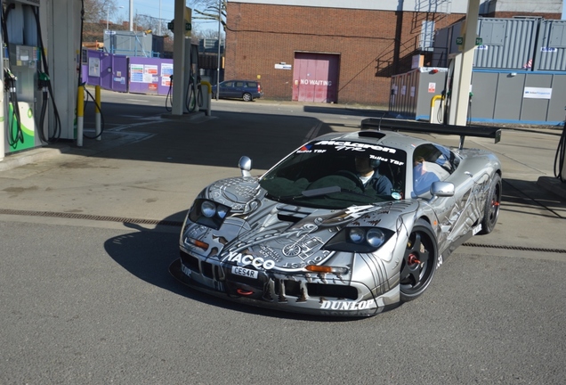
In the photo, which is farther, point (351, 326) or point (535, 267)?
point (535, 267)

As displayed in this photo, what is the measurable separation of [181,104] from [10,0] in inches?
425

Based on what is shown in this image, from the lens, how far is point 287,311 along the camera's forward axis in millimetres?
4500

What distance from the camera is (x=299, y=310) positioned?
14.4 feet

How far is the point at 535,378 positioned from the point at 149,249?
385 cm

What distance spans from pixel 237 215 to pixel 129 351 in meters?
1.51

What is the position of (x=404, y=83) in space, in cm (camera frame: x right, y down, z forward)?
(661, -593, 3328)

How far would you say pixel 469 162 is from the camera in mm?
7023

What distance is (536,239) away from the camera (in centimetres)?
738

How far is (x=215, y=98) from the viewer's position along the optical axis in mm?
41062

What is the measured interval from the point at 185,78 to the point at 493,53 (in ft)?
58.7

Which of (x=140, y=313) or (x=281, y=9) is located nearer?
(x=140, y=313)

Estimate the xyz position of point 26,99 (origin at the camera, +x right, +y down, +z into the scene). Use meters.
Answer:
(-4.73, -1.71, 11.26)

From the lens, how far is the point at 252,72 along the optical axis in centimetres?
4719

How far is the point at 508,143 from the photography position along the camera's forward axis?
19438 millimetres

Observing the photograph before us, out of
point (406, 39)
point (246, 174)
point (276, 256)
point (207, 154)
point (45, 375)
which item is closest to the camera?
point (45, 375)

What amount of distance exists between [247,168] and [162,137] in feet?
31.8

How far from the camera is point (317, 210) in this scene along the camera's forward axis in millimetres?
5027

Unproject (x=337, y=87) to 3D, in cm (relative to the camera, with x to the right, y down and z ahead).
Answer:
(422, -807, 4722)

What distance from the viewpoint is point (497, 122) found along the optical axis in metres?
28.6

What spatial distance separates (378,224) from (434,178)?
61.5 inches

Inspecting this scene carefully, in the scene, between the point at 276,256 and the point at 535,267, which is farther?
the point at 535,267

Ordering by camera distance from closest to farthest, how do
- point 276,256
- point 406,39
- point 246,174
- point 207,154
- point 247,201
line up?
1. point 276,256
2. point 247,201
3. point 246,174
4. point 207,154
5. point 406,39
